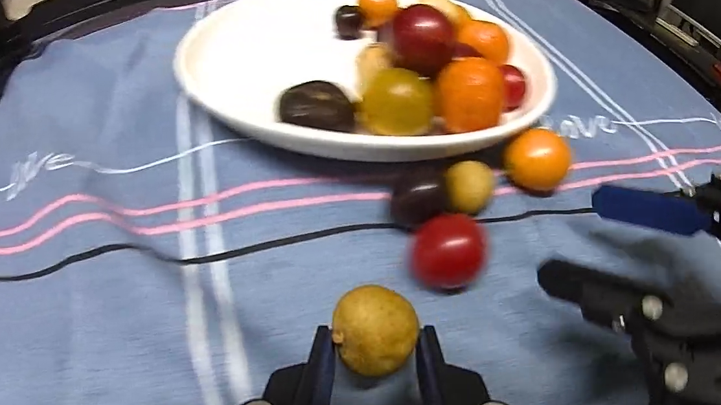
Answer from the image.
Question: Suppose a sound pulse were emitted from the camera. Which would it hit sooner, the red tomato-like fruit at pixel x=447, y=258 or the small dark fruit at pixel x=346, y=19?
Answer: The red tomato-like fruit.

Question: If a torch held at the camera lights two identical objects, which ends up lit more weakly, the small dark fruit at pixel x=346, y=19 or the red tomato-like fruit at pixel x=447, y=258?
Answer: The small dark fruit.

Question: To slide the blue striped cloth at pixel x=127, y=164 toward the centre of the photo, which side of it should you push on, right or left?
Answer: Left.

